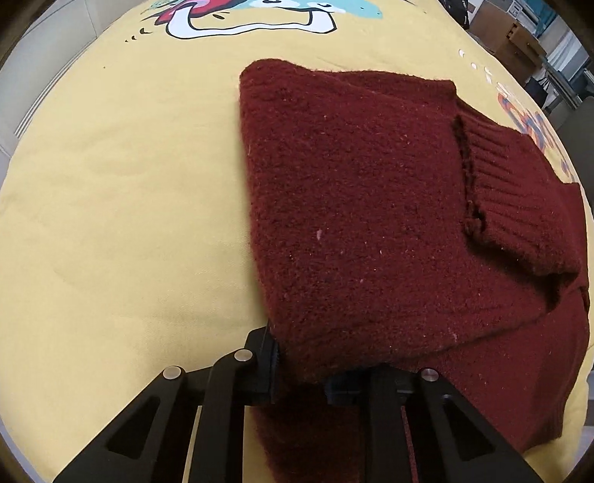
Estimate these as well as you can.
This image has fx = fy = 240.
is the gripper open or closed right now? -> partly open, fabric between the jaws
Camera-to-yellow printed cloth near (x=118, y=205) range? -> 11.7 cm.
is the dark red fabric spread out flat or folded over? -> it's folded over on itself.
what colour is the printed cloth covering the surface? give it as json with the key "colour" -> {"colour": "yellow"}
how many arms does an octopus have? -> eight arms
